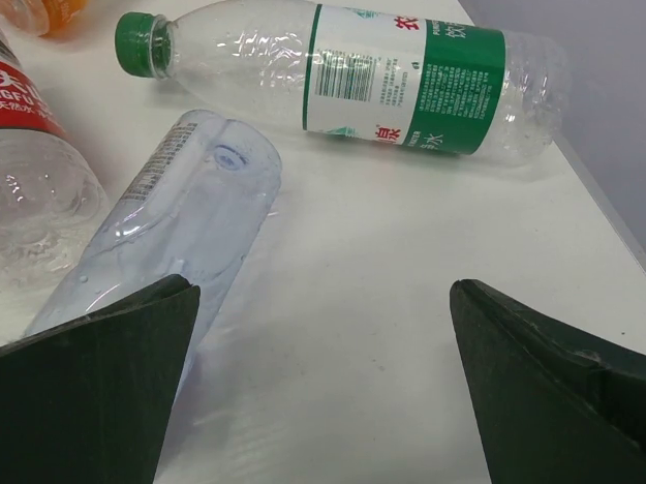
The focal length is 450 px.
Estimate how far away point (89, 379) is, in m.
0.086
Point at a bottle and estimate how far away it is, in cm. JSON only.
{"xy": [398, 80], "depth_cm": 21.0}
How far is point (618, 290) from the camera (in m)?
0.227
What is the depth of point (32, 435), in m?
0.069
